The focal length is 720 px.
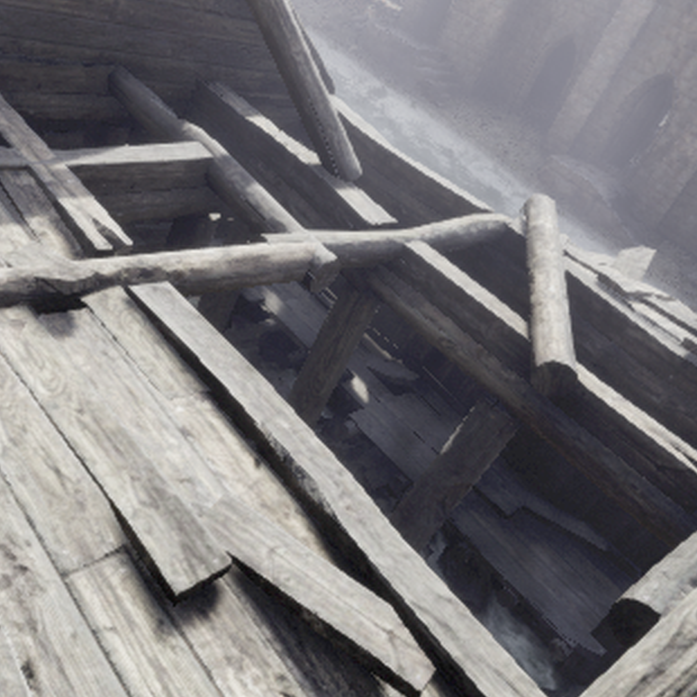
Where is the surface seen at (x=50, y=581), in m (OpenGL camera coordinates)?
(-1.58, -1.22, -3.64)

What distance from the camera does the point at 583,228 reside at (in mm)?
28672

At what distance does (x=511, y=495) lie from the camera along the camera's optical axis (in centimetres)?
1068

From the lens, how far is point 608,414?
7642 millimetres

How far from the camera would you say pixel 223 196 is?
8.41m

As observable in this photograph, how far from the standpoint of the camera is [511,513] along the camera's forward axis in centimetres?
1036

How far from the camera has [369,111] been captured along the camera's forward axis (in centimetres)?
3144

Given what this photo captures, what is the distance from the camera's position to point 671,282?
1078 inches

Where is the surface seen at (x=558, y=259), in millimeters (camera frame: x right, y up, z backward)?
(2565, 1119, -9332)

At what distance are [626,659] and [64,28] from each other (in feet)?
30.2

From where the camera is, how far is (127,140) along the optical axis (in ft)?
35.5

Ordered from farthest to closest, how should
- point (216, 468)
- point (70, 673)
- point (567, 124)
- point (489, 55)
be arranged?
point (489, 55) > point (567, 124) > point (216, 468) > point (70, 673)

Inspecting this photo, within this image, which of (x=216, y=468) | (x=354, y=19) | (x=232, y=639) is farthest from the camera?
(x=354, y=19)

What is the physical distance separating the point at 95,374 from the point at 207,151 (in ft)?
14.5

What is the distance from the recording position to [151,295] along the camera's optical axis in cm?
581

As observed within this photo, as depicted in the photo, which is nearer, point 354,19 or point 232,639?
point 232,639

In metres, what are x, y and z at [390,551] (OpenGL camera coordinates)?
(0.24, -1.30, -4.66)

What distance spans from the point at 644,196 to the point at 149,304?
27916 millimetres

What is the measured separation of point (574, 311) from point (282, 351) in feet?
20.6

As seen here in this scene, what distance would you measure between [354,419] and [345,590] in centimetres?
659

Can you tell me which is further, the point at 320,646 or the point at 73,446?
the point at 73,446

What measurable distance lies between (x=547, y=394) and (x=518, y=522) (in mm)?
3612

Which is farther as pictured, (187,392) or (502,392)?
(502,392)
